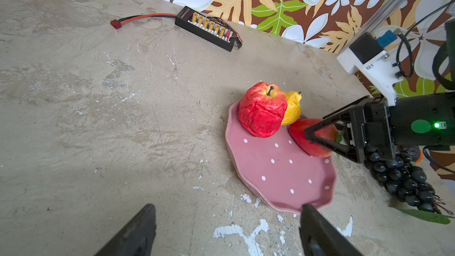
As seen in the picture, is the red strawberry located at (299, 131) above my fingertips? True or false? True
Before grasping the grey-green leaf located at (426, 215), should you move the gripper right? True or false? True
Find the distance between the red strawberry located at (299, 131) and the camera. 0.298 metres
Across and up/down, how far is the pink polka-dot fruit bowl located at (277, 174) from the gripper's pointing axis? 0.072 metres to the right and 0.103 metres down
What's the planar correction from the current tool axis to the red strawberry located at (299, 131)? 0.119 metres to the right and 0.071 metres down
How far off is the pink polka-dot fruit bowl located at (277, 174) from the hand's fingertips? 0.182 metres
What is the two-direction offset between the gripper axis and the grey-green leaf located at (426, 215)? 0.335 metres to the right and 0.192 metres down
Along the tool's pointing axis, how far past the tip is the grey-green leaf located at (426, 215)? 0.133 metres
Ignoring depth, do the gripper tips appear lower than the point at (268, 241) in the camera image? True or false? False
